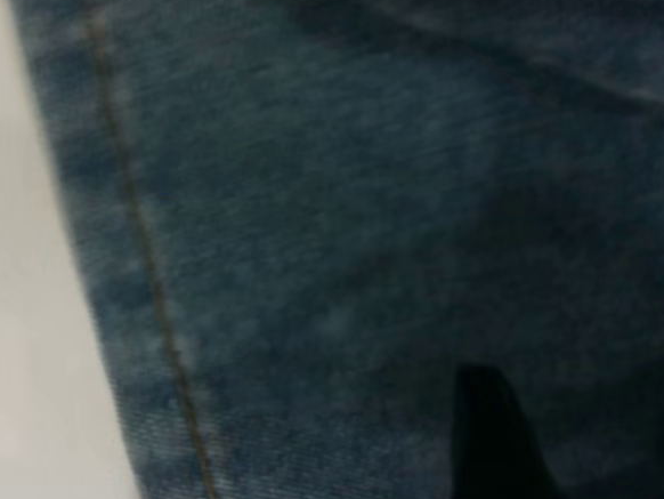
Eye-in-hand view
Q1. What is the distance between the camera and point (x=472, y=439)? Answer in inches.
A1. 3.9 inches

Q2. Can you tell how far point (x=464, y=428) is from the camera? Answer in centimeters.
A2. 10.3 centimeters

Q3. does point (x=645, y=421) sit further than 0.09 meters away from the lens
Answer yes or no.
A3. Yes

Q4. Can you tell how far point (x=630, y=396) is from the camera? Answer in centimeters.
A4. 12.6 centimeters

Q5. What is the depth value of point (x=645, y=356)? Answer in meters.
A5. 0.126 meters

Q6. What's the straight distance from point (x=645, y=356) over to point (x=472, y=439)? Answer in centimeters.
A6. 4.5 centimeters

